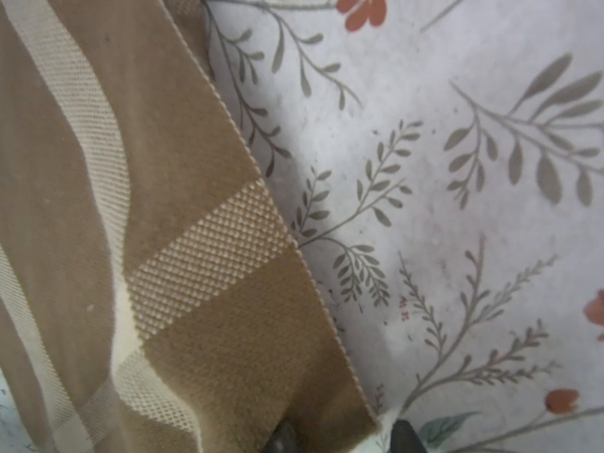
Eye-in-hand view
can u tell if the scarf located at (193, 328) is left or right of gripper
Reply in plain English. The scarf located at (193, 328) lies to the gripper's left.
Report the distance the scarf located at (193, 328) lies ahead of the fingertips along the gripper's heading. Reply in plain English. Along the tool axis, the scarf located at (193, 328) sits beyond the tool tip by 1.9 cm.
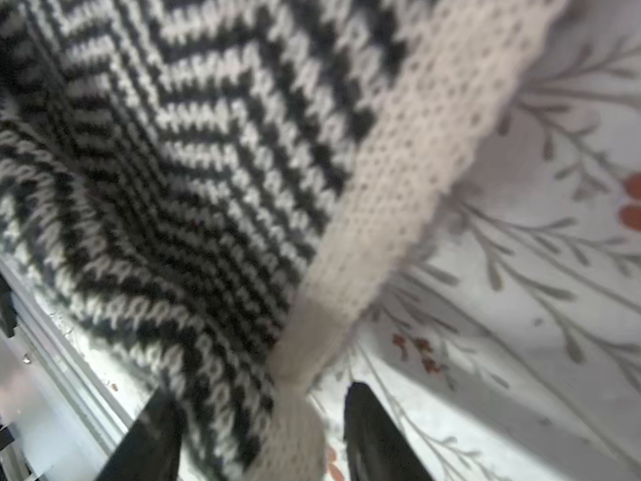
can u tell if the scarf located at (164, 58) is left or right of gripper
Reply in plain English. The scarf located at (164, 58) lies to the gripper's left.
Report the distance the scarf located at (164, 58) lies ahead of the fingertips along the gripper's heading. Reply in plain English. Along the tool axis, the scarf located at (164, 58) sits beyond the tool tip by 2.3 cm.
